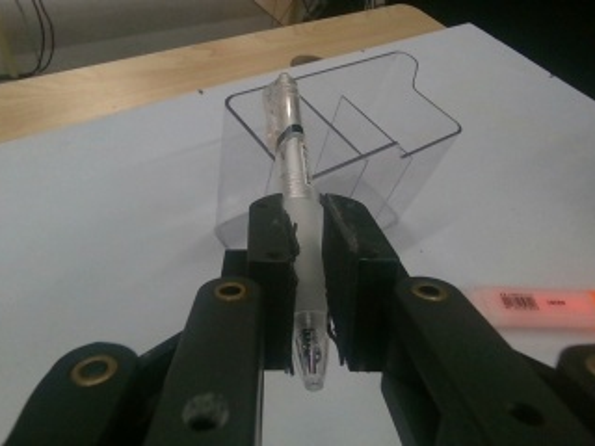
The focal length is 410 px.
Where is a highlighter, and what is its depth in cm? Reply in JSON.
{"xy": [515, 307], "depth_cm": 24.5}
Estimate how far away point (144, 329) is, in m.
0.221
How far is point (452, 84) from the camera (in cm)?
43.0
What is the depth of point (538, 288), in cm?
27.5
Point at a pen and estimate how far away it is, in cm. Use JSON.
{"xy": [307, 324], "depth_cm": 8.8}
